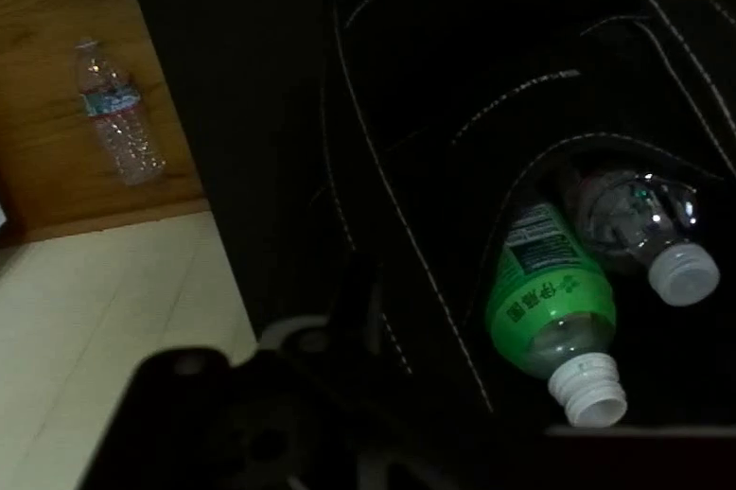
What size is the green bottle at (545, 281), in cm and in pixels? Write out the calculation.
Actual size ≈ 10.1 cm
Edge pixels: (536, 201), (561, 404)
Apparent size = √((561 - 536)² + (404 - 201)²) = 205 px
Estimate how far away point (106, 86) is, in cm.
91.0
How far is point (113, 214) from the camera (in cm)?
100.2
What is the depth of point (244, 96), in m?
0.506
